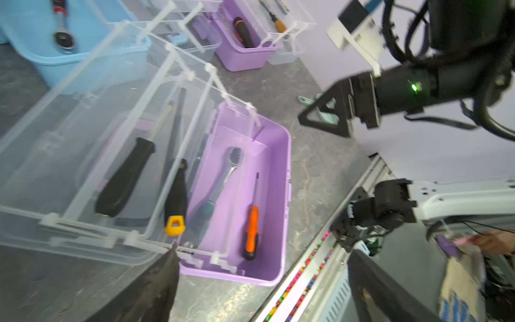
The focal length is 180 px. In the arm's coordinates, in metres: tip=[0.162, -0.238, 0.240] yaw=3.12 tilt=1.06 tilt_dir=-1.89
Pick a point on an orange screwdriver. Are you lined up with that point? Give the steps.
Orange screwdriver: at (251, 245)
Going straight down, the gripper lands at: (188, 265)
Error right in the image ≈ 0.093 m
Error up in the image ≈ 0.029 m
Image right, in the arm's axes = (cos(yaw), sin(yaw)) = (cos(3.12), sin(3.12)) = (-1.000, 0.022)
Image up, in the arm's axes = (-sin(yaw), cos(yaw)) = (-0.022, -1.000)
Move = error right × image right + error up × image up = 0.093 × (-1.000, 0.022) + 0.029 × (-0.022, -1.000) = (-0.094, -0.027) m
Target = tip + move = (0.162, -0.238) + (-0.094, -0.027) = (0.068, -0.265) m
Length of the move = √((-0.094)² + (-0.027)²) = 0.098 m
Lined up (within 0.02 m)? 0.098 ≥ 0.02, so no
